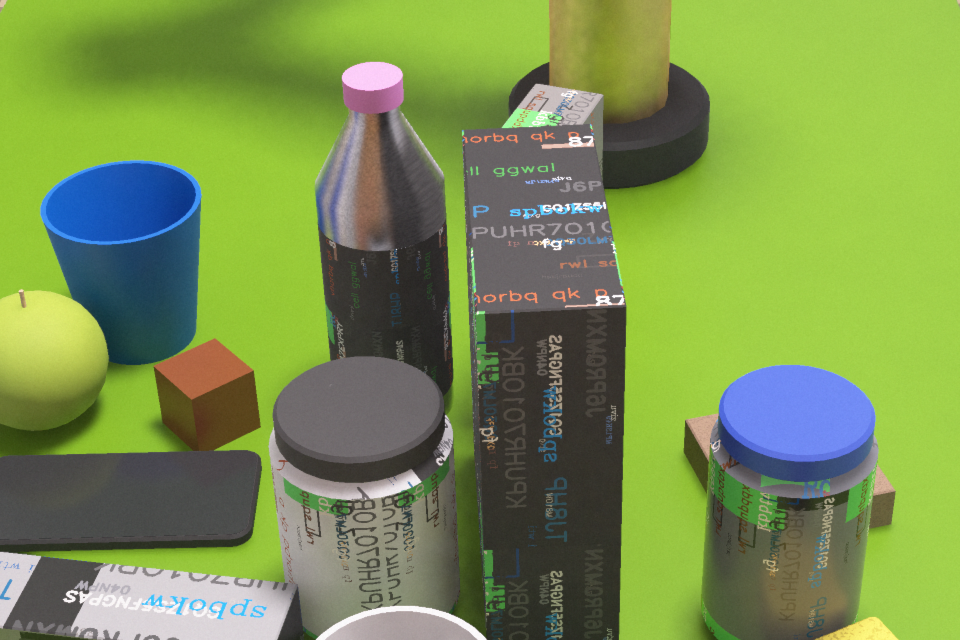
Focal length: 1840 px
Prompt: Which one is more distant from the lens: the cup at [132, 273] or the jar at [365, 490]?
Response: the cup

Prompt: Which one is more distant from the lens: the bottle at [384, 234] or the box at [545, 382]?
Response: the bottle

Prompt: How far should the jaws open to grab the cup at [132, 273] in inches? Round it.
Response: approximately 3 inches

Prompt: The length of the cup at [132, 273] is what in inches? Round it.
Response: approximately 5 inches

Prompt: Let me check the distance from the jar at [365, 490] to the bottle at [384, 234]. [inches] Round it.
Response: approximately 7 inches

